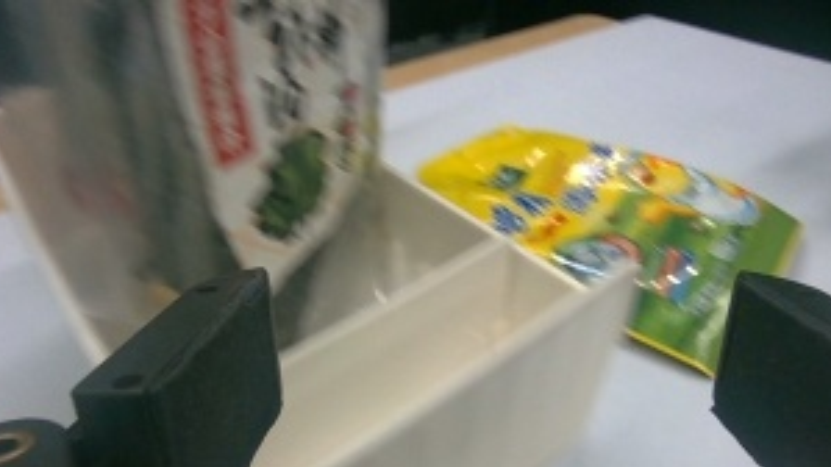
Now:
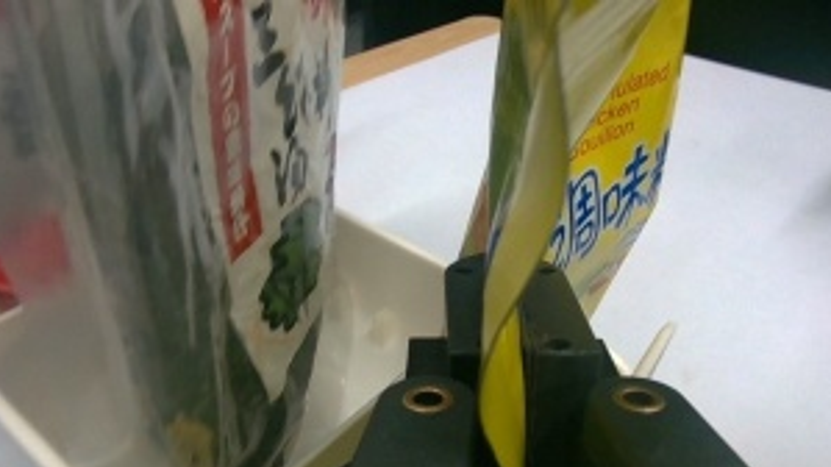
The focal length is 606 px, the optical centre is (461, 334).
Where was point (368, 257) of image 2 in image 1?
[416, 214]
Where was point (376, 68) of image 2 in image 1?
[477, 60]
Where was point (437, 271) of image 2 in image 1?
[478, 233]
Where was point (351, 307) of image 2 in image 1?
[396, 258]
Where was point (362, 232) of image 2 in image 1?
[412, 191]
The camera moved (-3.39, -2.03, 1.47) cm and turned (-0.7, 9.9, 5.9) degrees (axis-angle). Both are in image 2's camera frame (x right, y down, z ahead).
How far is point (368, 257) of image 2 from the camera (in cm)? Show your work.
In image 1: (416, 214)
Lens distortion: small
Corrected for the turn = (416, 214) rotated by (0.7, -9.9, -5.9) degrees = (295, 213)
Disparity in x = 295 - 368 = -73 px
Pixels from centre = 295 - 461 = -166 px
Depth = (focal length * move right - pixels from centre * move ahead) / disparity = (606 * (-3.39) - (-166) * 1.47) / (-73) = (-2054.34 - (-244.02)) / (-73) = -1810.32 / (-73) = 24.8 cm
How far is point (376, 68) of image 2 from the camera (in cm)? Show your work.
In image 1: (477, 60)
Lens distortion: small
Corrected for the turn = (477, 60) rotated by (0.7, -9.9, -5.9) degrees = (342, 52)
Disparity in x = 342 - 376 = -34 px
Pixels from centre = 342 - 461 = -119 px
Depth = (focal length * move right - pixels from centre * move ahead) / disparity = (606 * (-3.39) - (-119) * 1.47) / (-34) = (-2054.34 - (-174.93)) / (-34) = -1879.41 / (-34) = 55.3 cm
